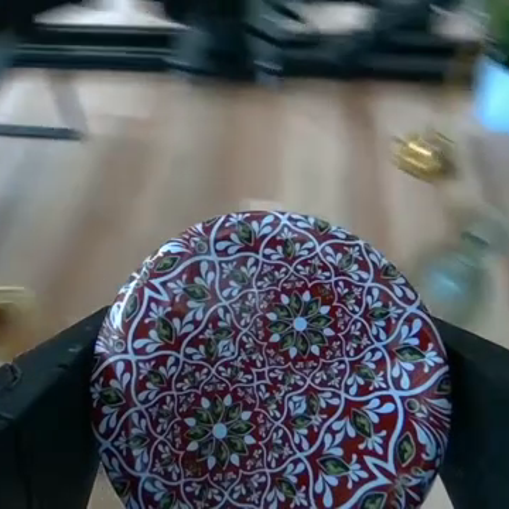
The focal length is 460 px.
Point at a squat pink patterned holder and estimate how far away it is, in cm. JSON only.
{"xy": [270, 381], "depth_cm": 7.1}
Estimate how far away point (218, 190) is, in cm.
45.3
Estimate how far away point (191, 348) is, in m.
0.072
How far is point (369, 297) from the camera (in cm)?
7.5
